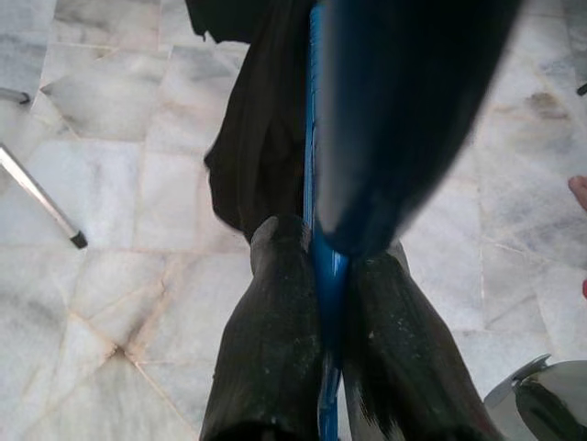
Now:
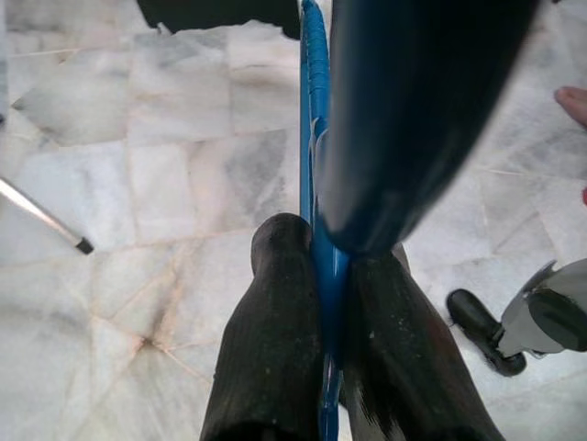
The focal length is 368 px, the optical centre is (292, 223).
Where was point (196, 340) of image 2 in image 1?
[170, 358]
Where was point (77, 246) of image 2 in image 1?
[72, 239]
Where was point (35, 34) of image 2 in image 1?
[80, 26]
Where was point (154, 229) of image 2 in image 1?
[152, 236]
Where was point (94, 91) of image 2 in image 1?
[123, 90]
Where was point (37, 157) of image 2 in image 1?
[53, 143]
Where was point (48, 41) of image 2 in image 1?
[90, 36]
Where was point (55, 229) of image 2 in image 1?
[54, 218]
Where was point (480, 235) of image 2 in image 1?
[474, 307]
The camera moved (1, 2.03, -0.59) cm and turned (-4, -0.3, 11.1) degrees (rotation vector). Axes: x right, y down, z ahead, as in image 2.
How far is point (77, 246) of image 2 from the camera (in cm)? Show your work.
In image 1: (72, 239)
Lens distortion: small
Without the rotation = (72, 239) rotated by (4, 0.3, -11.1) degrees = (80, 255)
Disparity in y = 255 − 246 = 9 px, too small to triangulate
Depth ≈ 82.3 cm
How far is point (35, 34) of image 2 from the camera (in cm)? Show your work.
In image 1: (80, 26)
Lens distortion: small
Without the rotation = (80, 26) rotated by (4, 0.3, -11.1) degrees = (37, 39)
Disparity in y = 39 − 34 = 5 px, too small to triangulate
Depth ≈ 102.6 cm
